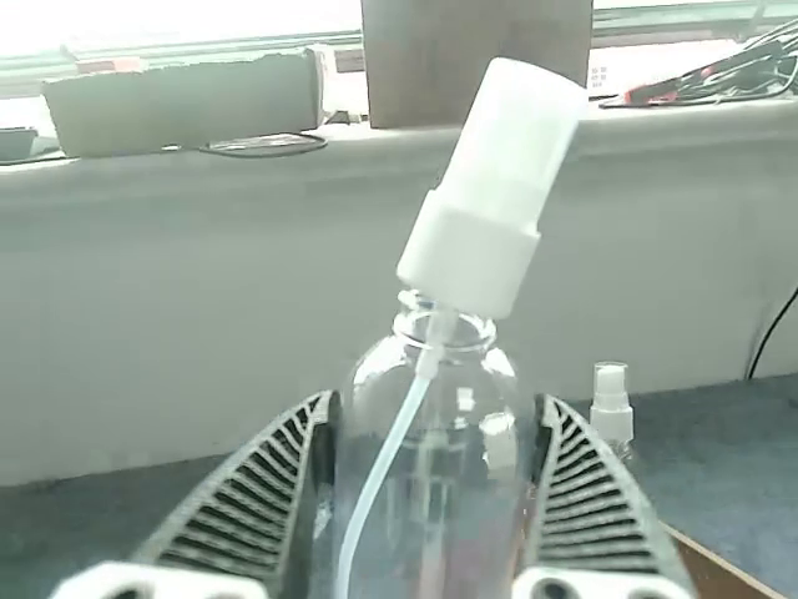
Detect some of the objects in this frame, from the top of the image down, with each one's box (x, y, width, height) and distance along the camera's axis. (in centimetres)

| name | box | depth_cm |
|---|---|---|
| brown cardboard box | [362, 0, 230, 129] | 43.4 |
| black cable bundle | [601, 19, 197, 90] | 44.2 |
| white spray cap | [397, 59, 190, 259] | 9.3 |
| white spray cap | [590, 362, 43, 80] | 30.3 |

